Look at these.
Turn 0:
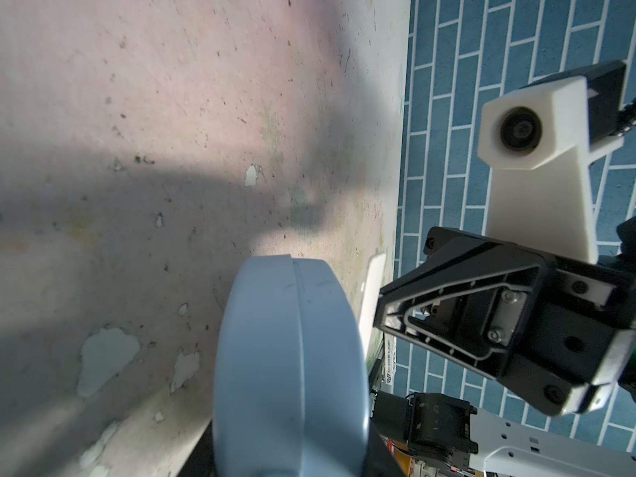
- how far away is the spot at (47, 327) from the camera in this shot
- About 0.063 metres from the camera.
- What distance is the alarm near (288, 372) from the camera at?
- Around 0.068 metres.
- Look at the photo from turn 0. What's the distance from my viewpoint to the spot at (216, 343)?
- Maybe 0.121 metres.
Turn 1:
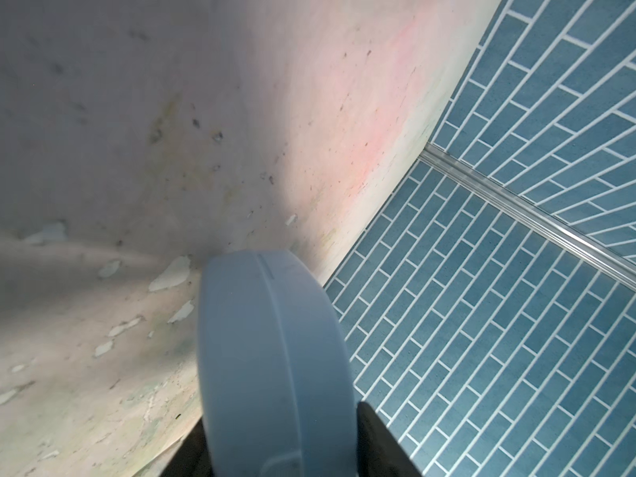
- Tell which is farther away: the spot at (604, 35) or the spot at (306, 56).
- The farther one is the spot at (604, 35).
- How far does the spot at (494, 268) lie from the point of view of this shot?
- That's 0.713 metres.
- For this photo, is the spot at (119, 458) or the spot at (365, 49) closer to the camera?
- I'd say the spot at (365, 49).
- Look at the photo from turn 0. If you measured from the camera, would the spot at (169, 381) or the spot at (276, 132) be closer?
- The spot at (169, 381) sits closer.
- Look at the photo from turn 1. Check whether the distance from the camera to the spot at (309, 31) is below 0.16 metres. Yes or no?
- Yes
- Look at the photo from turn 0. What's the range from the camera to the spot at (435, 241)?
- It's about 0.193 metres away.
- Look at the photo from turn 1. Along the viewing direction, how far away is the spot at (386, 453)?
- Around 0.067 metres.
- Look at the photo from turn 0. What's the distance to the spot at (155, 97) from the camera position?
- I'd say 0.088 metres.
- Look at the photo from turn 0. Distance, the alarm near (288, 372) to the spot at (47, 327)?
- My estimate is 0.066 metres.
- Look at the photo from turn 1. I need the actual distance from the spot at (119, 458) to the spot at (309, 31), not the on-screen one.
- That's roughly 0.283 metres.
